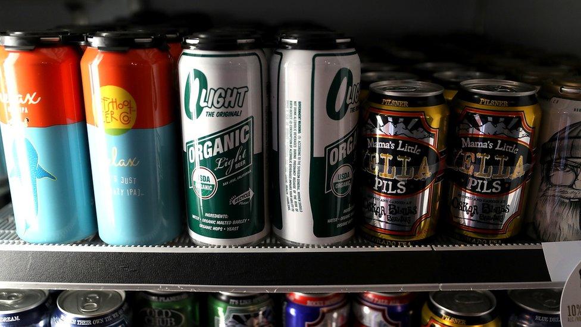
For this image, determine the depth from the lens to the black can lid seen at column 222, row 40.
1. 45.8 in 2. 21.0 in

2. 21.0 in

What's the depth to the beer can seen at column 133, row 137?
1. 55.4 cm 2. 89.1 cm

1. 55.4 cm

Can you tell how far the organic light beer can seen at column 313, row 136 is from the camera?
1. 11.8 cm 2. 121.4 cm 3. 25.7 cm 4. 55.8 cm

4. 55.8 cm

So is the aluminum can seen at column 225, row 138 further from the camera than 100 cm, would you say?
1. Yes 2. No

2. No

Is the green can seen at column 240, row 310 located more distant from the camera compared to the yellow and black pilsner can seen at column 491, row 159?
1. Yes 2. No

1. Yes

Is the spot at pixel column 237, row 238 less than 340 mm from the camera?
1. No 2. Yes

1. No

